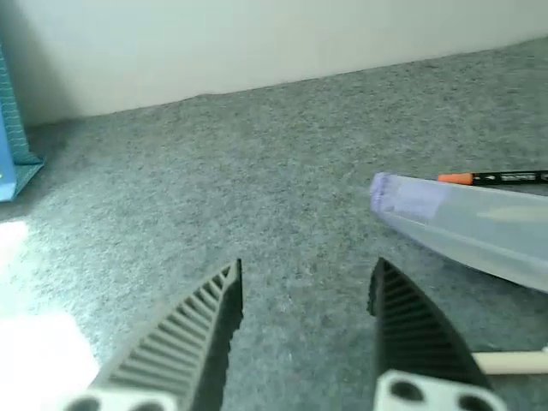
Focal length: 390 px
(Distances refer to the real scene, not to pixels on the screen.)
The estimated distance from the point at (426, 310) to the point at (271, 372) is 0.177 m.
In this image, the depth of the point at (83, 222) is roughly 0.376 m.
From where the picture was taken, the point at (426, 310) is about 0.102 m away.
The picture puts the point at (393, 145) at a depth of 0.383 m.
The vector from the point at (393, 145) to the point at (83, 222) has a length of 0.312 m.
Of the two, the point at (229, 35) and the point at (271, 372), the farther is the point at (229, 35).
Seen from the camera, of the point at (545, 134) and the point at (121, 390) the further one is the point at (545, 134).
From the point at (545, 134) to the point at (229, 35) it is 0.343 m.
